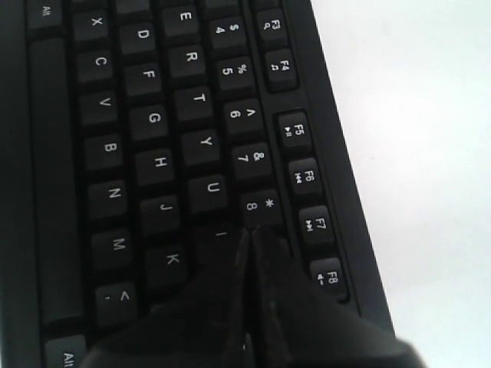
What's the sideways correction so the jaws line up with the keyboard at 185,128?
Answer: Left by 25mm.
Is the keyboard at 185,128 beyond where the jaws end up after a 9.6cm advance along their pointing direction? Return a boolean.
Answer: False
